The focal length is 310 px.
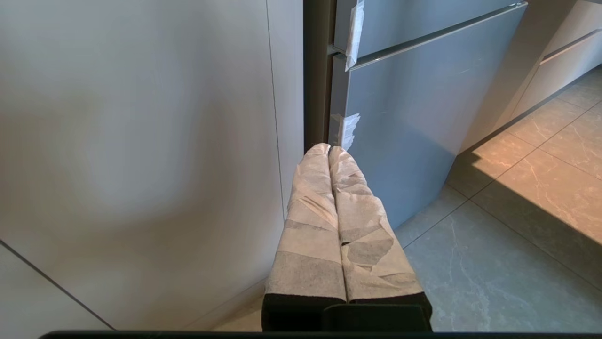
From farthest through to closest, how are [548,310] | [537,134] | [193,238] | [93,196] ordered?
[537,134] > [548,310] > [193,238] > [93,196]

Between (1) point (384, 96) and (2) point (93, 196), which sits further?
(1) point (384, 96)

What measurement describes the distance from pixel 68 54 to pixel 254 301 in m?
0.886

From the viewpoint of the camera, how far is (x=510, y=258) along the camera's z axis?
3.717 feet

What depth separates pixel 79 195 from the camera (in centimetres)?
47.5

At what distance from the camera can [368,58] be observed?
0.554 meters

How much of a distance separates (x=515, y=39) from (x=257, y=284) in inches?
45.41

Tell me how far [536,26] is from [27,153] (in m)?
1.421

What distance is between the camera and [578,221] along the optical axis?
1.242 metres

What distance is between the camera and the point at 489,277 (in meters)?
1.084

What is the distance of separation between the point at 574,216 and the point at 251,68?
1.463 metres

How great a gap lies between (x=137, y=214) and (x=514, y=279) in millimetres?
1201

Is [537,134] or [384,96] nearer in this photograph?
[384,96]

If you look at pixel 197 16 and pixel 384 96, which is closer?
pixel 197 16

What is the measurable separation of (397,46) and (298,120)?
0.236m

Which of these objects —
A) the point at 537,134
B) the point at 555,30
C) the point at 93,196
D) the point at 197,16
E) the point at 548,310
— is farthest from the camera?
the point at 537,134

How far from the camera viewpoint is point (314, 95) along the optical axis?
64.7 centimetres

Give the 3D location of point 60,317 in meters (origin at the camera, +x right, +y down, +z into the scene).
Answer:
(-0.454, 0.285, 0.602)

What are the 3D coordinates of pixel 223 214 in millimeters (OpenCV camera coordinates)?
(-164, 98, 692)

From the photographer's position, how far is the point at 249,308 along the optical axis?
1.012 m

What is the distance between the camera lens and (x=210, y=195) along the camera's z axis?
632 mm

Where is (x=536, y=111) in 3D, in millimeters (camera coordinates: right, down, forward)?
(1347, -323, 1743)

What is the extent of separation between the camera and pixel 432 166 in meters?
1.028
